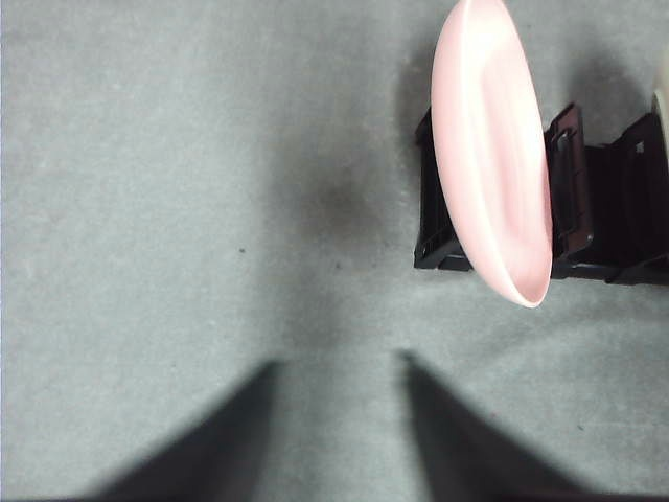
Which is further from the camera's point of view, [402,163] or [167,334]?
[402,163]

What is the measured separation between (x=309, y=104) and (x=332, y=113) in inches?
0.82

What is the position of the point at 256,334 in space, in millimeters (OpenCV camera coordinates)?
(-62, 60, 342)

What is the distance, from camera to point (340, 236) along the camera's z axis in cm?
37.1

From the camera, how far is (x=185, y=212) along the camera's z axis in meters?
0.36

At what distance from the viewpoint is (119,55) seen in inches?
15.24

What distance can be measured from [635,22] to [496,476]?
1.828 feet

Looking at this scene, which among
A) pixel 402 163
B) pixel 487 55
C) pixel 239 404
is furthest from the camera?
pixel 402 163

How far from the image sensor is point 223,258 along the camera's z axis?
353mm

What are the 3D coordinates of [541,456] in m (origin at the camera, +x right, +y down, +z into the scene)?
(0.144, 0.148, 0.345)

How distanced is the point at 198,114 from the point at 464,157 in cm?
24.2

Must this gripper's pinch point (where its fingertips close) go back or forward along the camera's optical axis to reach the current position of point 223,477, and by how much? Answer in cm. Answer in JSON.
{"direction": "back", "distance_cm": 4.9}

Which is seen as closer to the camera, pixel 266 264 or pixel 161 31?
pixel 266 264

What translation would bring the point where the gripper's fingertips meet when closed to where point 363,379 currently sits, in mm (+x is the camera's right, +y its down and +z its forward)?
(14, 63, 221)

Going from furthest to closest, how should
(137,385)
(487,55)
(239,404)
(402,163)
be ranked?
(402,163) > (487,55) > (137,385) > (239,404)

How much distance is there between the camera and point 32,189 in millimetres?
348

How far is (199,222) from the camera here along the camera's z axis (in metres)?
0.36

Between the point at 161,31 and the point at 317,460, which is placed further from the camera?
the point at 161,31

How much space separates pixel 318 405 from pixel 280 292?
0.279 ft

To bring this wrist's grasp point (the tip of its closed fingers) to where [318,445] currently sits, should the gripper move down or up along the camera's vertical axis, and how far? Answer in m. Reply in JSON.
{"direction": "down", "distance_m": 0.103}

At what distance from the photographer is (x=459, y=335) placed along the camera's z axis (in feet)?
1.19

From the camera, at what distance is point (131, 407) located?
12.50 inches

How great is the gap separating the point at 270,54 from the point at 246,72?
2.8 centimetres

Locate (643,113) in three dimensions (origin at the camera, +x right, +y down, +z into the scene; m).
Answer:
(0.283, -0.130, 0.448)

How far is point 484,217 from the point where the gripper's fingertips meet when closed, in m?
0.14

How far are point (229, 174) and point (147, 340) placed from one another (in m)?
0.14

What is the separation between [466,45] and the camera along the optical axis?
0.24 metres
